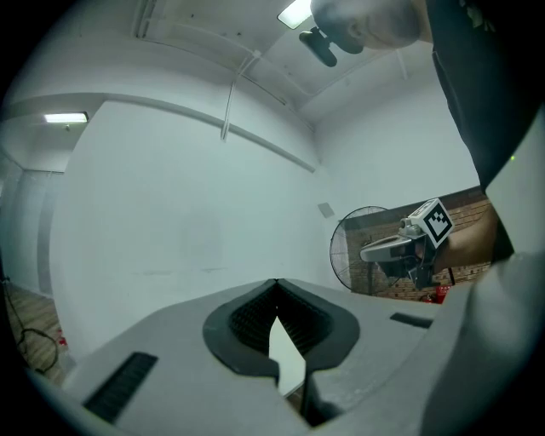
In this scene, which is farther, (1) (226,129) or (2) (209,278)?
(1) (226,129)

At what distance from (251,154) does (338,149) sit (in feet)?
4.320

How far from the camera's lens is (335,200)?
62.53 inches

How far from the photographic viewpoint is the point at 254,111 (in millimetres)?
1133

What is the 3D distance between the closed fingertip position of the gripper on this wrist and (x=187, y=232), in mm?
736

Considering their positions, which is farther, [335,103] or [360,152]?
[335,103]

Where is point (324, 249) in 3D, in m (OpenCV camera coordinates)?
(0.620, 0.413, 1.511)

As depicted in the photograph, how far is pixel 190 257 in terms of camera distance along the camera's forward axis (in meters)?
0.632

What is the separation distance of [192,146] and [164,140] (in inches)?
7.49

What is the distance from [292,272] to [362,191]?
1242 millimetres

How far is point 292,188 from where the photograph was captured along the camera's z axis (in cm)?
134.0

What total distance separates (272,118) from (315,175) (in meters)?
0.939

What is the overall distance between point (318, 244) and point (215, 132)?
60.43 inches

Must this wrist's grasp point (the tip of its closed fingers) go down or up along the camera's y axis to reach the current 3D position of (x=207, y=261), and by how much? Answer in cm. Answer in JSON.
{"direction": "down", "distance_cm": 21.3}

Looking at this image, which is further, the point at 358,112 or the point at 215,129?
the point at 358,112

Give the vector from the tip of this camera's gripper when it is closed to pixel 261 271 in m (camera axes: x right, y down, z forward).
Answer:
(-0.098, 0.352, 0.799)

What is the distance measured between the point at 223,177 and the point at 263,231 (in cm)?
49.9

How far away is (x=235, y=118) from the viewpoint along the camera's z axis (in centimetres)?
95.7

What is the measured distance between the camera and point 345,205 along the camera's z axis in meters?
1.499

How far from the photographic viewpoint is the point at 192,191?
70.8cm

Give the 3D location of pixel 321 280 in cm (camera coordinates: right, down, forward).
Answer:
(55.4, 74.9, 136.7)

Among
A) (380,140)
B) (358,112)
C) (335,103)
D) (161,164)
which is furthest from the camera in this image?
(335,103)

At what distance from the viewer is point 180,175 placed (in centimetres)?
66.8

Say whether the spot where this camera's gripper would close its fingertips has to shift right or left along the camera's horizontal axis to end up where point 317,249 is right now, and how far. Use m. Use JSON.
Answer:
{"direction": "right", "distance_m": 0.490}

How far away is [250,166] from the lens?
3.405ft

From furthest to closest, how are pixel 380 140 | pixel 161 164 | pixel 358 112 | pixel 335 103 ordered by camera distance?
pixel 335 103
pixel 358 112
pixel 380 140
pixel 161 164

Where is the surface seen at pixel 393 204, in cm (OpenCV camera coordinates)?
(129.9, -13.0, 109.7)
